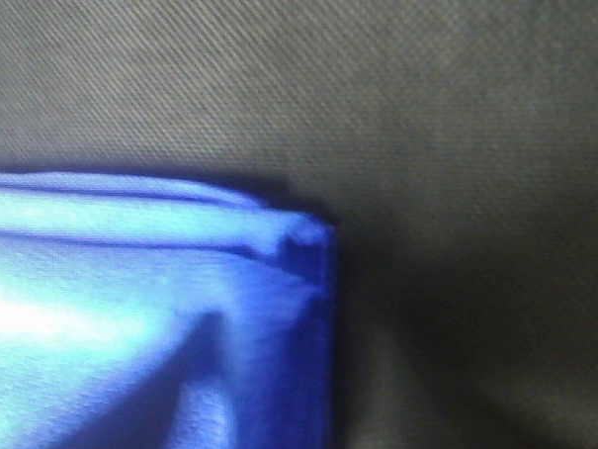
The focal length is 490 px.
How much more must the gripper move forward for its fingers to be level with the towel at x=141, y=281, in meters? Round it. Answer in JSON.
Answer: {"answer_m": 0.02}
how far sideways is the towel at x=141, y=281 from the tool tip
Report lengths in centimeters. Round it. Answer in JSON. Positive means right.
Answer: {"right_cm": -4}
